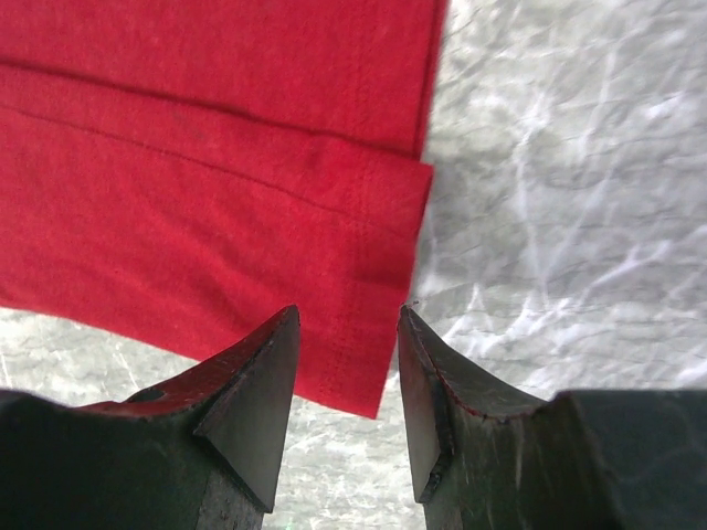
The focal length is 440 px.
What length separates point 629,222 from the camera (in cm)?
14.4

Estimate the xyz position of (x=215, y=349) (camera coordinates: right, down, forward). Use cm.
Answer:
(-6.7, 4.0, 19.9)

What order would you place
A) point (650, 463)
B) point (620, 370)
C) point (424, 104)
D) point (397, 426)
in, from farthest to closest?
1. point (397, 426)
2. point (620, 370)
3. point (424, 104)
4. point (650, 463)

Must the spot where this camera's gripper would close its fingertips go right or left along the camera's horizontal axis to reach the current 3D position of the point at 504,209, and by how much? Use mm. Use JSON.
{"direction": "right", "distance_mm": 54}

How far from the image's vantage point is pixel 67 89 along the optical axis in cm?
15.8

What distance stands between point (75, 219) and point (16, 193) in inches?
1.08

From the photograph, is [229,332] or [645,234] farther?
[229,332]

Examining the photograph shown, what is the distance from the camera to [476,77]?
0.132 meters

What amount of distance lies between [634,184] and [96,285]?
22.0 centimetres

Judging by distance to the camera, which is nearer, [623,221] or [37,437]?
[37,437]

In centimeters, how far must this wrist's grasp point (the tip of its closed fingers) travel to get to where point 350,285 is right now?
2.5

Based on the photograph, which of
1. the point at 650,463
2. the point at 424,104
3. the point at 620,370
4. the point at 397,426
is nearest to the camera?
the point at 650,463

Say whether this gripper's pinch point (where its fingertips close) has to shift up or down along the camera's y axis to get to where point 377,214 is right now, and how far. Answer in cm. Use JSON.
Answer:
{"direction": "up", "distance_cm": 3.6}

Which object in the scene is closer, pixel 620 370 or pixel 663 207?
pixel 663 207

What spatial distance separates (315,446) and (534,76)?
203 millimetres

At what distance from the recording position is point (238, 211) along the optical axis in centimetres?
16.6

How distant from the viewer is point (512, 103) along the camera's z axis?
13.3cm

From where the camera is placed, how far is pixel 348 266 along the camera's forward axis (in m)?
0.168

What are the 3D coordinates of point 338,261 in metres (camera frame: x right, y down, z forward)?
(-0.009, -0.001, 0.167)

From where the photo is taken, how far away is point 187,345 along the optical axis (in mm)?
202

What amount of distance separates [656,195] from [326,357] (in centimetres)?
13.7

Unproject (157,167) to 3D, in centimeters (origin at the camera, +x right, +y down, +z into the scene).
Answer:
(-7.8, -3.7, 16.5)

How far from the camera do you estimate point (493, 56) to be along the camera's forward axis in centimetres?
12.8

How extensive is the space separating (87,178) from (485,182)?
0.509 ft

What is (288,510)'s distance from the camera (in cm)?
27.1

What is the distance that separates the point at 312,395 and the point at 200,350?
5.6cm

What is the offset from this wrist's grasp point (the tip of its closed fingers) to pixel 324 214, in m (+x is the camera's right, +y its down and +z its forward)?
(-0.009, -0.036, 0.010)
